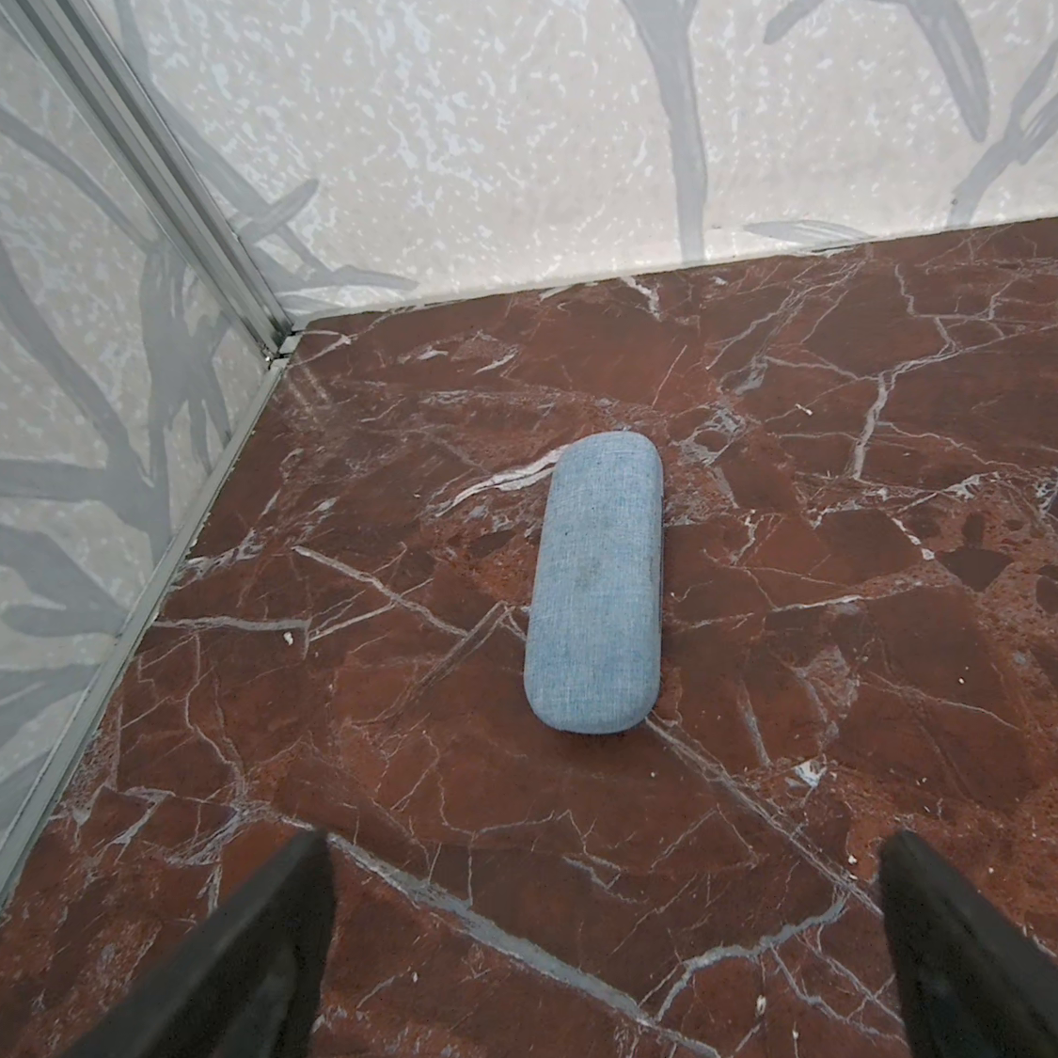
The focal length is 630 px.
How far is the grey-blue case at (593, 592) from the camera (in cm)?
32.0
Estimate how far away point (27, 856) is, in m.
0.308
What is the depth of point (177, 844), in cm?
29.7
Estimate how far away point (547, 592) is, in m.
0.299
